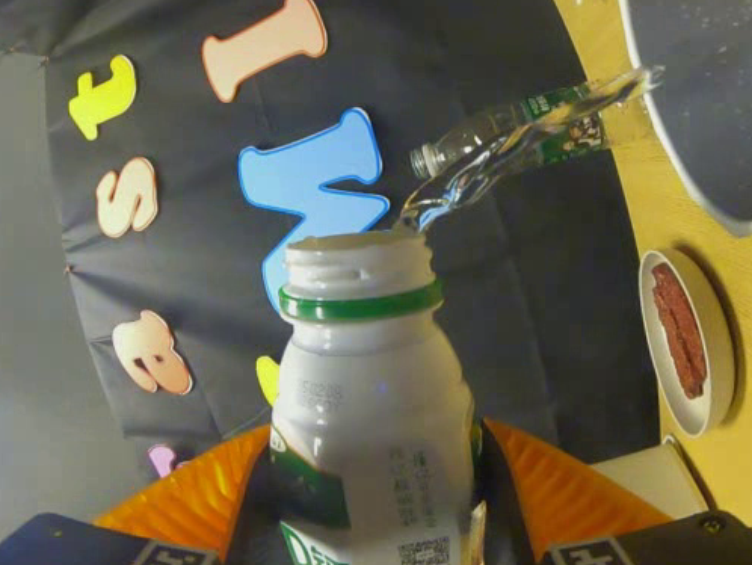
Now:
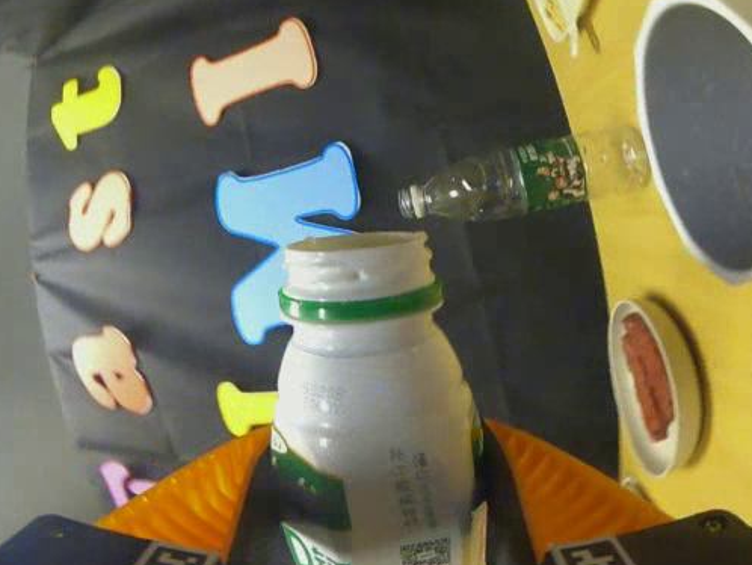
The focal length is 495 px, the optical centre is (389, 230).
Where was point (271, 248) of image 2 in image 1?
[296, 219]
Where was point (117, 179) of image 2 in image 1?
[140, 164]
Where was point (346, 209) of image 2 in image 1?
[368, 173]
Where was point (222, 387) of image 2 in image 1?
[260, 362]
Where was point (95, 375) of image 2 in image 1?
[136, 360]
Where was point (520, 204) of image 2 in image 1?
[535, 157]
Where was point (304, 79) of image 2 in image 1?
[315, 48]
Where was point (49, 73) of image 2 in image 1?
[61, 68]
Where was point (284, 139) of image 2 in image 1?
[301, 109]
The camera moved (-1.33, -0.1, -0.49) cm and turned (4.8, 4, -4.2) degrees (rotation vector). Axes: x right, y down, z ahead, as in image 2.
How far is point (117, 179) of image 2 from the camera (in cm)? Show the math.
In image 1: (140, 164)
Lens distortion: too large to triangulate
Estimated depth: about 100.6 cm
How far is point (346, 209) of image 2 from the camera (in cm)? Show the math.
In image 1: (368, 173)
Lens distortion: too large to triangulate
Estimated depth: about 83.9 cm
